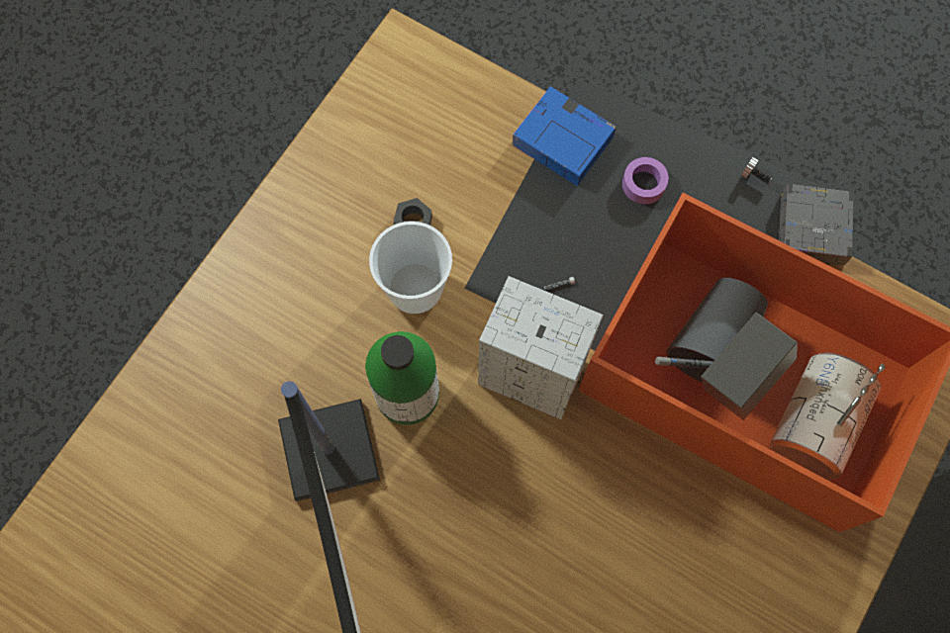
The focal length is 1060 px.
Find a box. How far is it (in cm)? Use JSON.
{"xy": [535, 346], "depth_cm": 97.0}
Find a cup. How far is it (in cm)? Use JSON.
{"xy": [716, 322], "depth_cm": 106.2}
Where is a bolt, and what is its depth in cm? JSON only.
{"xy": [755, 172], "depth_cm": 118.6}
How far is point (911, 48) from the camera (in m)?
2.092
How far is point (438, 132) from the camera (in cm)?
121.7
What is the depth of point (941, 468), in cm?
183.1
